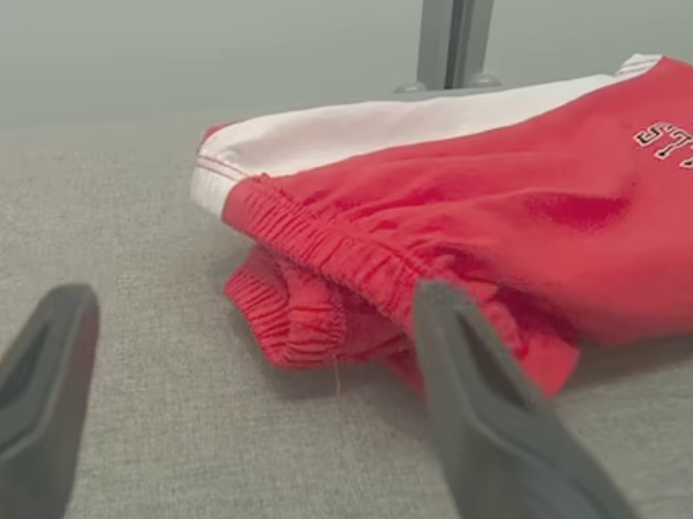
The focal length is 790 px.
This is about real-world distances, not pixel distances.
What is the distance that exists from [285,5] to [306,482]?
0.569 m

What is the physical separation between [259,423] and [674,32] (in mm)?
719

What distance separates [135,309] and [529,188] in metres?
0.138

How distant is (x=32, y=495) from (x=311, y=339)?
15.0cm

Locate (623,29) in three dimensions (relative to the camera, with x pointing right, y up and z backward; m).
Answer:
(0.266, 0.224, -0.789)

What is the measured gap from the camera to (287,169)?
0.268 meters

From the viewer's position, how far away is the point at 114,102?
714 mm

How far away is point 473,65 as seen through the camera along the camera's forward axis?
779 mm

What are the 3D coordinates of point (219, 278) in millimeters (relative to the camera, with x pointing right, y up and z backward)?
(-47, -7, -287)

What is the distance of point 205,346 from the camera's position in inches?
10.14

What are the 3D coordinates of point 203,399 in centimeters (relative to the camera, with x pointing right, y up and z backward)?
(-4.4, -4.3, -23.8)

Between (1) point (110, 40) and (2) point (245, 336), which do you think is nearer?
(2) point (245, 336)

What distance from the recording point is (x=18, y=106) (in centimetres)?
69.9

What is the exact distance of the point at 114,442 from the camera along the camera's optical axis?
22.3cm

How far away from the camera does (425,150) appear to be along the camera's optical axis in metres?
0.295

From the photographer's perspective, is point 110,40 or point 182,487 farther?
point 110,40

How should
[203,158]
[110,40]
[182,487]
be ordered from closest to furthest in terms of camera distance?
[182,487], [203,158], [110,40]

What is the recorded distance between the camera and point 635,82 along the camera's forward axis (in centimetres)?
39.3

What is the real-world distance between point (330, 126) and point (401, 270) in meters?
0.094

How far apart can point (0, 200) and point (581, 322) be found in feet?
0.827

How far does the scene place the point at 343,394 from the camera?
24.2cm

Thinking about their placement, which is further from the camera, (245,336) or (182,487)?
(245,336)

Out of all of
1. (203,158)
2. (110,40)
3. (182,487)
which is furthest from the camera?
(110,40)
